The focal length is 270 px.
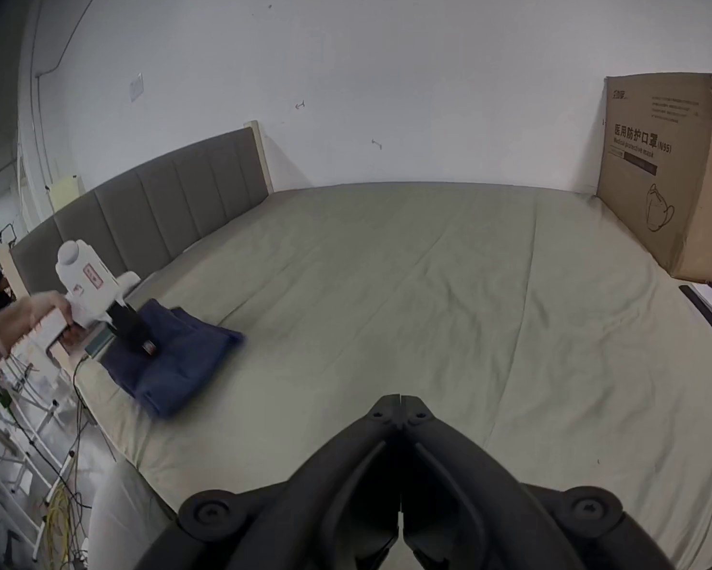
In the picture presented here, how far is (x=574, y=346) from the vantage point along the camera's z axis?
0.958ft

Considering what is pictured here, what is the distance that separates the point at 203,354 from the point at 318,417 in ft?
0.71

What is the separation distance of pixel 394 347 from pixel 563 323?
0.26 meters

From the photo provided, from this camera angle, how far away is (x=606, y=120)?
58.1 centimetres

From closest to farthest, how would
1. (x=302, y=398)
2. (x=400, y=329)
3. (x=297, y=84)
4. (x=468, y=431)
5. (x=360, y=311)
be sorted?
(x=468, y=431) < (x=302, y=398) < (x=400, y=329) < (x=360, y=311) < (x=297, y=84)

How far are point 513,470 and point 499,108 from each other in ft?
3.49

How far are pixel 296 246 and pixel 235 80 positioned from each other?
1.07m

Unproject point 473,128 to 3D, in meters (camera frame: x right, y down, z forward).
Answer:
(0.419, -0.588, 0.844)

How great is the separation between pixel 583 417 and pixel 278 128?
56.05 inches

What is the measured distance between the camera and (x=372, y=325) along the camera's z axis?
413 millimetres

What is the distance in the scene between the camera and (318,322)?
439 mm

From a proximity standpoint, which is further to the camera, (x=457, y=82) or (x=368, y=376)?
(x=457, y=82)

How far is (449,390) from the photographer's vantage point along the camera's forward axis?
0.969ft

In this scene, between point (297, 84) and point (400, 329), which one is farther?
point (297, 84)

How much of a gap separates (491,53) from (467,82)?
0.15 meters

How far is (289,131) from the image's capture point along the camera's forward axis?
1121 mm

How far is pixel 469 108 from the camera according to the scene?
80.6cm

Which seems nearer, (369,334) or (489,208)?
(369,334)

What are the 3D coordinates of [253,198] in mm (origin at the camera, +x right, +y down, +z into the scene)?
(-485, -394, 1185)

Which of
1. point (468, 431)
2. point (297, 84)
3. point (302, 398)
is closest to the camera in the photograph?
point (468, 431)

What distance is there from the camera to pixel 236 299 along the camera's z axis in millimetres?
540

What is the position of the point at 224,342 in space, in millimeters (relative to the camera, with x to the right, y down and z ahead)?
(-216, 91, 412)

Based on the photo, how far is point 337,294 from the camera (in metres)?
0.49
